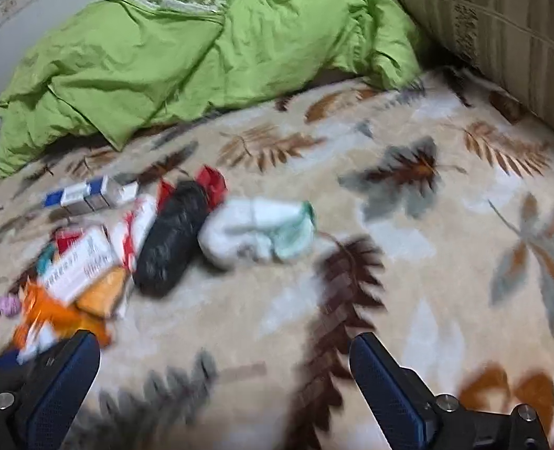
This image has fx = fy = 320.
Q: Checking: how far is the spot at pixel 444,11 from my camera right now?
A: 0.450 metres
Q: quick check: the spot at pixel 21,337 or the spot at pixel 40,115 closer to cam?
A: The spot at pixel 21,337
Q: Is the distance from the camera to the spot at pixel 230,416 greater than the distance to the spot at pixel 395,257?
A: No
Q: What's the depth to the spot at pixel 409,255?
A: 0.255 metres
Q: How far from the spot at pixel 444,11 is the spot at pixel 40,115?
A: 0.858 metres
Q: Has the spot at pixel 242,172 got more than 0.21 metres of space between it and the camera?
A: Yes
